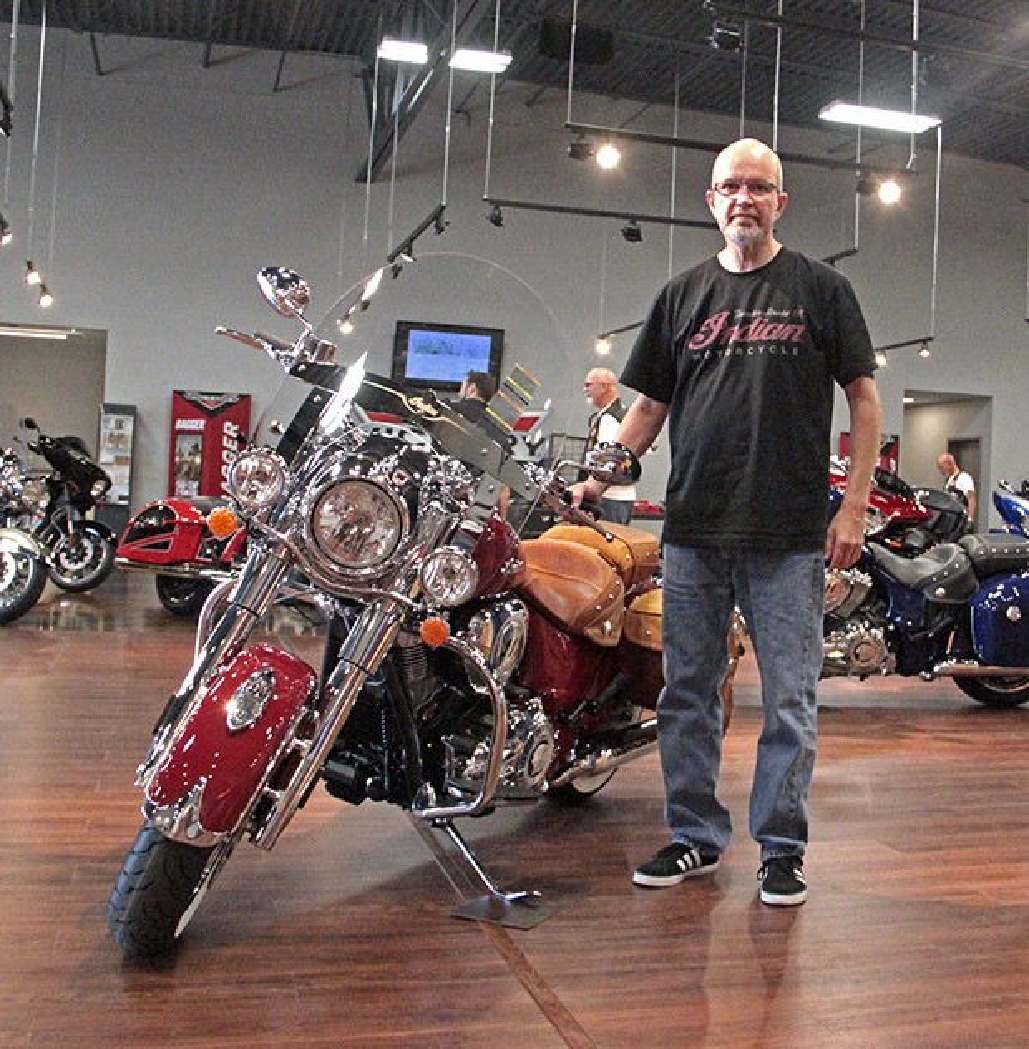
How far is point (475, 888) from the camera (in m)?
2.291
